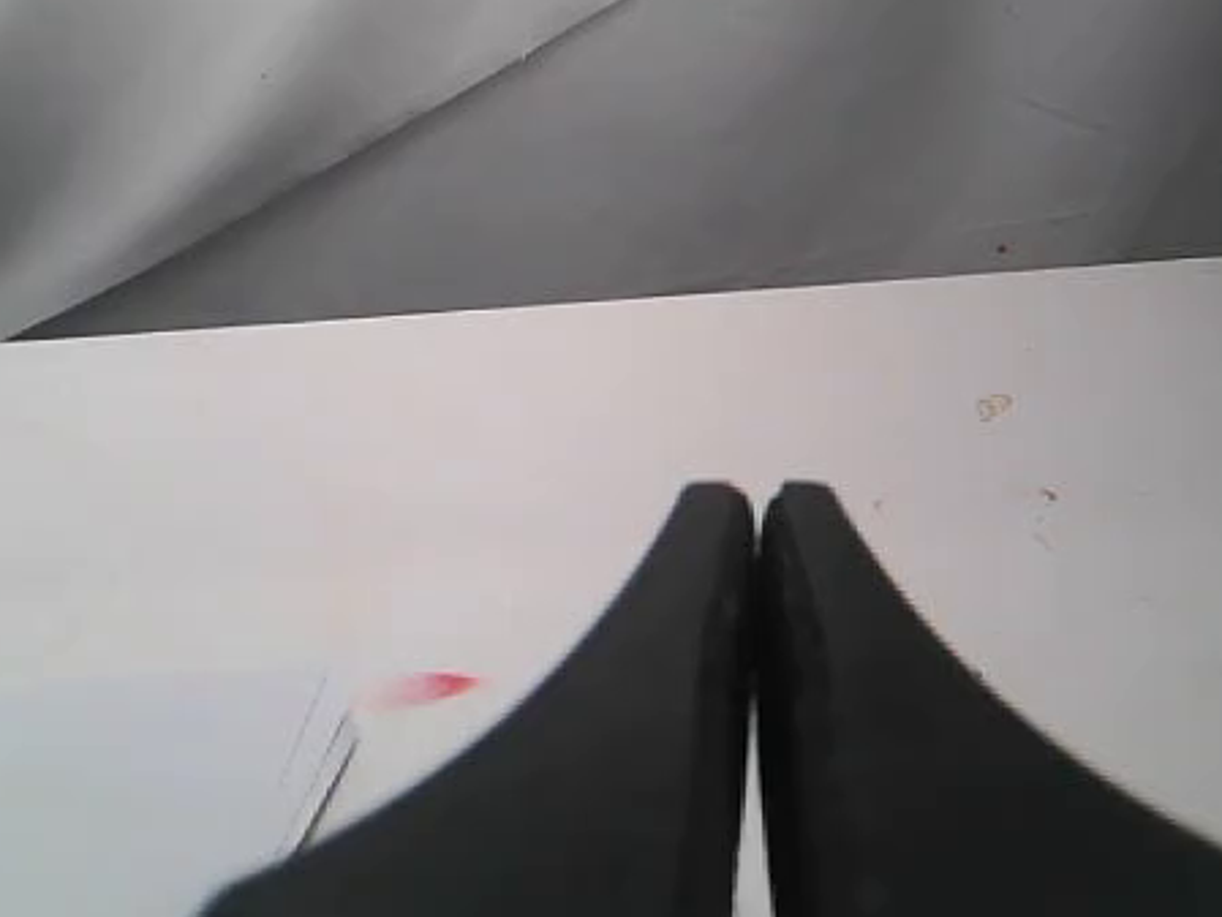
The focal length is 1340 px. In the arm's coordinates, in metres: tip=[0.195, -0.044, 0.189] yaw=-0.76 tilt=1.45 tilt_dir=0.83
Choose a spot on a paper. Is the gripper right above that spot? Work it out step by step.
Paper: pixel (88, 823)
Spot straight below the gripper: below the picture
Error right in the picture ≈ -0.210 m
Error up in the picture ≈ 0.184 m
Picture right, in the arm's axes = (cos(yaw), sin(yaw)) = (cos(-0.76), sin(-0.76)) = (0.725, -0.689)
Picture up, in the arm's axes = (-sin(yaw), cos(yaw)) = (0.689, 0.725)
Move = error right × picture right + error up × picture up = -0.210 × (0.725, -0.689) + 0.184 × (0.689, 0.725) = (-0.025, 0.278) m
Goal = tip + move = (0.195, -0.044) + (-0.025, 0.278) = (0.170, 0.234) m
Distance to move = √((-0.025)² + 0.278²) = 0.279 m
Lined up (within 0.02 m)? 0.279 ≥ 0.02, so no
